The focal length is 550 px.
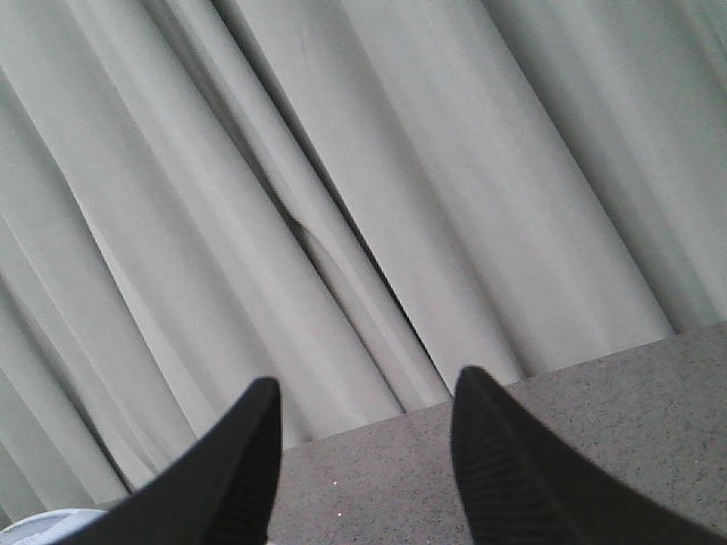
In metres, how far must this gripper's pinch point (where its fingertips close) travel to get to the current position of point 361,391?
0.649

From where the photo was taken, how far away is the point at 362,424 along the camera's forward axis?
768mm

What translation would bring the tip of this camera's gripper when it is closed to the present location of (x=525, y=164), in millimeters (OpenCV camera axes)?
(163, -132, 462)

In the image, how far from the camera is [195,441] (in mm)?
905

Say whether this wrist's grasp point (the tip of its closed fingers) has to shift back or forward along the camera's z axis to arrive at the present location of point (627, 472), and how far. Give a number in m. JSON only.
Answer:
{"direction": "forward", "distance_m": 0.311}

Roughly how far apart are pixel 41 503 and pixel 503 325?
3.179 feet

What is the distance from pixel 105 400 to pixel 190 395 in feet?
0.597

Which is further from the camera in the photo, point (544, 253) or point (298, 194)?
point (298, 194)

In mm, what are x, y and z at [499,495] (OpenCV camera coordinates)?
(20, 35, 84)

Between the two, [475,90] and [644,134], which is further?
[475,90]

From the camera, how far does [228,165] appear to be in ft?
2.384

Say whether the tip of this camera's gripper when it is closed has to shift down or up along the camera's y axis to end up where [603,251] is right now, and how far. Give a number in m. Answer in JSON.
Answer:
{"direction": "up", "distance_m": 0.041}

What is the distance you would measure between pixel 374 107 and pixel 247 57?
0.183m

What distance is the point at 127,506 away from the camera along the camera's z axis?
7.0 cm

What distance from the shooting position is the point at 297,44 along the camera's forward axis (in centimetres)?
64.4

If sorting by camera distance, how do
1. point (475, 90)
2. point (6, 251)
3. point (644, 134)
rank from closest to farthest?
point (644, 134), point (475, 90), point (6, 251)

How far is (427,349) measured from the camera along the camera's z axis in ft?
2.284

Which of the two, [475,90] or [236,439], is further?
[475,90]

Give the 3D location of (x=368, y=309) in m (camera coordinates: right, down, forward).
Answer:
(0.001, 0.062, 0.711)

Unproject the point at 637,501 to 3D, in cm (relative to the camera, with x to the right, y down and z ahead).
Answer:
(3.3, 2.9, 6.8)

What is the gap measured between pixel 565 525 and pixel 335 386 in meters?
0.726

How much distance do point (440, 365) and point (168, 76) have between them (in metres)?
0.500

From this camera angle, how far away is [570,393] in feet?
1.881

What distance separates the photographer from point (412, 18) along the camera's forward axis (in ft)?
1.962

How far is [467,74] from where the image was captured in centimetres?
57.7

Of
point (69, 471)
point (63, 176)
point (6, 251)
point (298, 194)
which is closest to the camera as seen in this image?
point (298, 194)

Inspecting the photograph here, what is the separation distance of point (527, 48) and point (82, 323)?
0.753 metres
